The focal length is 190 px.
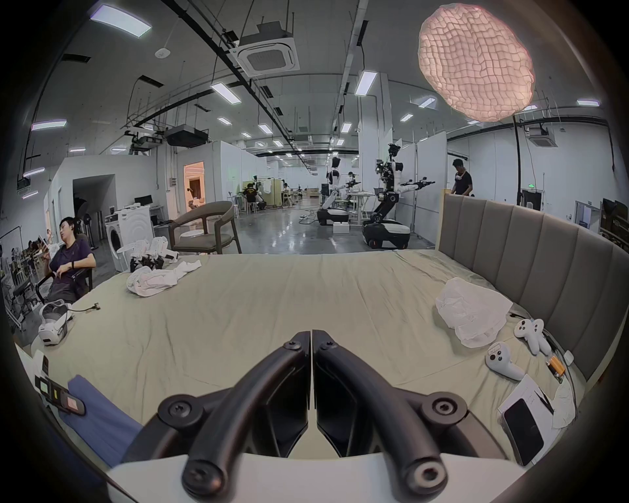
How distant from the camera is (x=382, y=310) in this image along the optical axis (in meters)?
0.524

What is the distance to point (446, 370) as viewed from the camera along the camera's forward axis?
287 millimetres

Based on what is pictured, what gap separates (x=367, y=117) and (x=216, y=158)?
18.249 ft

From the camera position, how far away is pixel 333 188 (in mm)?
3925

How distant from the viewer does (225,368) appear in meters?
0.325

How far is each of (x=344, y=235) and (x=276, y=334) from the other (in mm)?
2985

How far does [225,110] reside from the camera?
513.5 cm

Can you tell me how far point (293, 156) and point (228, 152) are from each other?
103.41 inches

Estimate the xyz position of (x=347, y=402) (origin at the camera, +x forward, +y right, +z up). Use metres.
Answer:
(0.060, 0.014, -0.062)

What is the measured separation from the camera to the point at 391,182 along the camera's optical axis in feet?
7.752

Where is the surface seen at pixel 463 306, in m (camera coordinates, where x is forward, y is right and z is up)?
(0.391, 0.408, -0.149)

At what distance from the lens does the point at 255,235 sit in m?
3.762

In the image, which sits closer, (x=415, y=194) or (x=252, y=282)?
(x=252, y=282)

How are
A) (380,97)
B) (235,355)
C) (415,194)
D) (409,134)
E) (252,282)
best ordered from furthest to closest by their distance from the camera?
(409,134) > (380,97) > (415,194) > (252,282) > (235,355)

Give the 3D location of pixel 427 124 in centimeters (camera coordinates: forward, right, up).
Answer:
(560.8, 467.6, 529.9)

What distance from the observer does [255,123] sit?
6.243 metres

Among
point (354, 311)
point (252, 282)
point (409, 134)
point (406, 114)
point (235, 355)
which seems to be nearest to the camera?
point (235, 355)

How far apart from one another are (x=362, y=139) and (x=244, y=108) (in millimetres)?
4507

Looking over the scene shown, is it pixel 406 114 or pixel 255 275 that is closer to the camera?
pixel 255 275

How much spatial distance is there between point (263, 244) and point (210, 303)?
8.730 feet

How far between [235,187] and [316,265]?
719.6cm

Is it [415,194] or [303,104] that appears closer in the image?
[415,194]

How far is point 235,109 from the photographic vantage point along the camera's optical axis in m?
5.252
